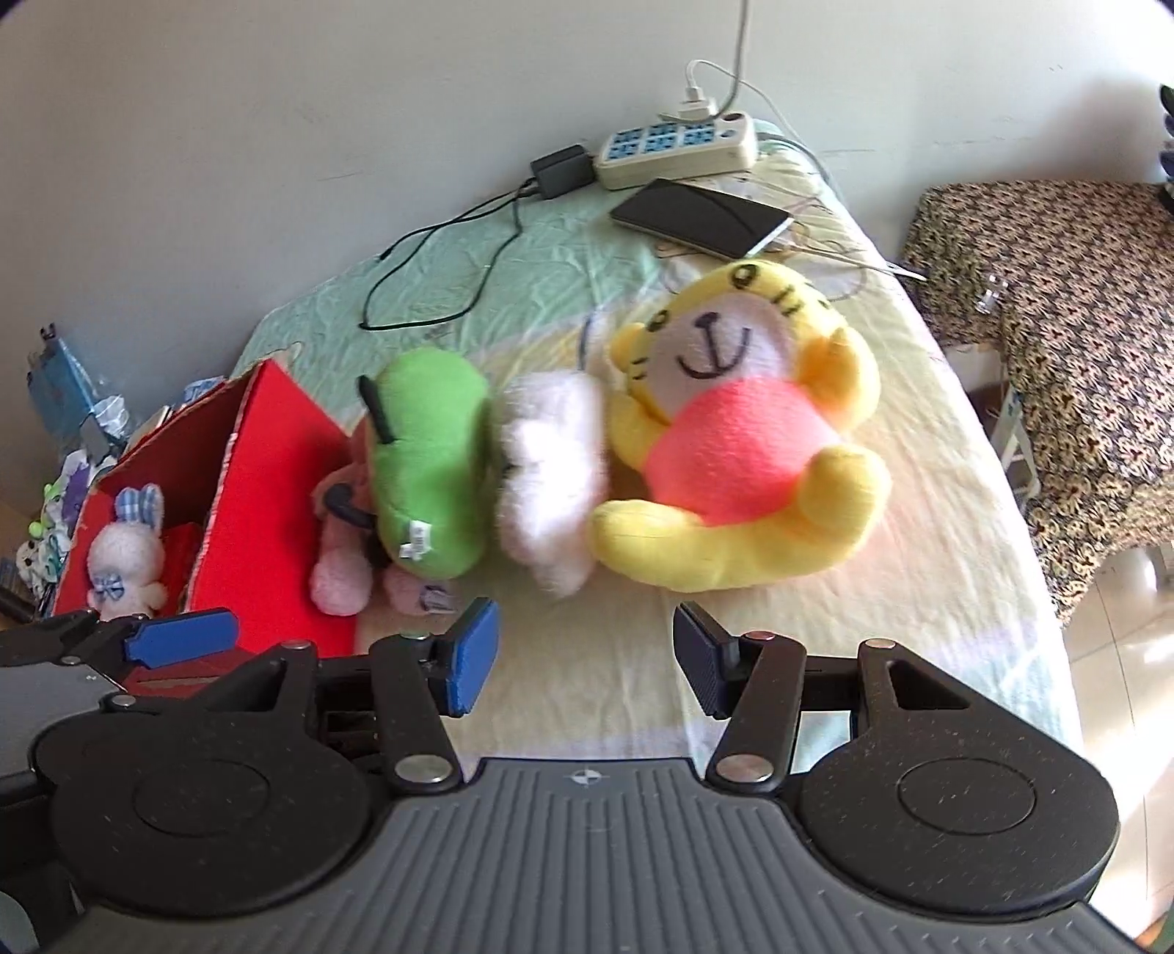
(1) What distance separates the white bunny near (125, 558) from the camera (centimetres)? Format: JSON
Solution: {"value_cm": 32.9}
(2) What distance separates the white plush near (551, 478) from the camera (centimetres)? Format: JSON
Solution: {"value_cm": 24.5}
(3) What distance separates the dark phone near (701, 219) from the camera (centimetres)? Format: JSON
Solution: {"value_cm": 42.1}
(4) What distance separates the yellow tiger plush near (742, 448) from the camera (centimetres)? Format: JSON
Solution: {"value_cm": 22.2}
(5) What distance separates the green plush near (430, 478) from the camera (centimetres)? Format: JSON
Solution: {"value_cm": 26.9}
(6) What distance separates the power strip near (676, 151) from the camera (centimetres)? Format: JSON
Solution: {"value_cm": 46.5}
